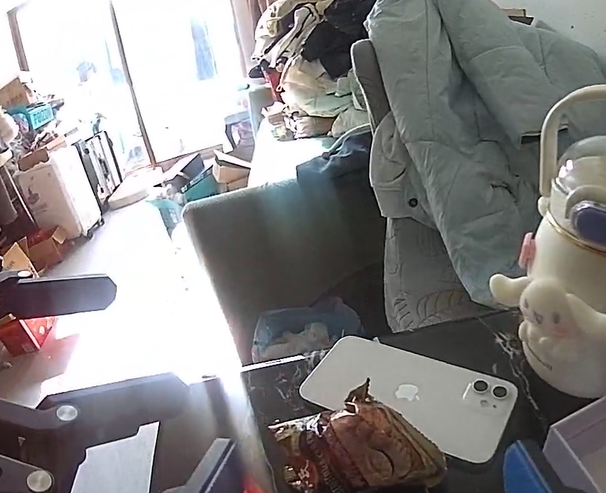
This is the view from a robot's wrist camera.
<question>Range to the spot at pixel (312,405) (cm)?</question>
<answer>30</answer>
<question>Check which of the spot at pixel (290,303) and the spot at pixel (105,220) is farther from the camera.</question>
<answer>spot at pixel (105,220)</answer>
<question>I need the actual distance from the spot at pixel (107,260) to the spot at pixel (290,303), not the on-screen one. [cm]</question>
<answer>183</answer>
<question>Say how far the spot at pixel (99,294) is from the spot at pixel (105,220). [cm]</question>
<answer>335</answer>
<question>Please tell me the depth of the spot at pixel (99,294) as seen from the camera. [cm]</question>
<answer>20</answer>
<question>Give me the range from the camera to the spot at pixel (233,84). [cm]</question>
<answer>348</answer>
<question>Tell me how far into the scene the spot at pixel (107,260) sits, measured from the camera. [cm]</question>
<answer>254</answer>
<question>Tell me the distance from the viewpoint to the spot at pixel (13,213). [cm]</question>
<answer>266</answer>
